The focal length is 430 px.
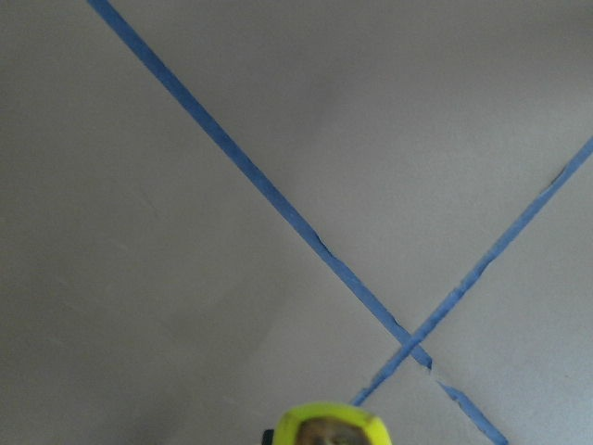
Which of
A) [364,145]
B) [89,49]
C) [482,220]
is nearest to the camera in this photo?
[89,49]

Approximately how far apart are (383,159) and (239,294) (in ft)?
0.47

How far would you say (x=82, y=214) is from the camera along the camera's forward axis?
27.8 centimetres

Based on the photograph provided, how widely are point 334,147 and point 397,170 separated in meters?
0.05

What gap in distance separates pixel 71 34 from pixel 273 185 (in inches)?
6.28

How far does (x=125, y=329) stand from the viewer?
28.7 cm

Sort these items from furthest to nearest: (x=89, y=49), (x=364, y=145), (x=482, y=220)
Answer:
1. (x=482, y=220)
2. (x=364, y=145)
3. (x=89, y=49)

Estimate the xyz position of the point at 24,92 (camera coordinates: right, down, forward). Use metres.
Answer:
(-0.170, -0.083, 0.267)

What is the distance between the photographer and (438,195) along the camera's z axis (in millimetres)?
329

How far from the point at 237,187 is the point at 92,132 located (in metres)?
0.10

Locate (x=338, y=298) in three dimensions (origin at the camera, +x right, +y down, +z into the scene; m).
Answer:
(0.031, 0.055, 0.317)

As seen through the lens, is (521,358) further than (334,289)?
Yes

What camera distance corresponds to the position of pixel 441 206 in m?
0.33

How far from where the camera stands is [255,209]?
301 mm

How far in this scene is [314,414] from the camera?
0.14m

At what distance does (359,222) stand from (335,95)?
0.09 m

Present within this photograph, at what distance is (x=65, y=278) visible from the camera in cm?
27.8

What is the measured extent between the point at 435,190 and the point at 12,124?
29.1cm

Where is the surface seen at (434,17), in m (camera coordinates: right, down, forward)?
(0.102, -0.155, 0.321)

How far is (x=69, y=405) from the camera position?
283 millimetres

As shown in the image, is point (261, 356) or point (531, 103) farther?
point (531, 103)

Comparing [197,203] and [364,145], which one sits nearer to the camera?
[197,203]

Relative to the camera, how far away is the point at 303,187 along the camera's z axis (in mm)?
307
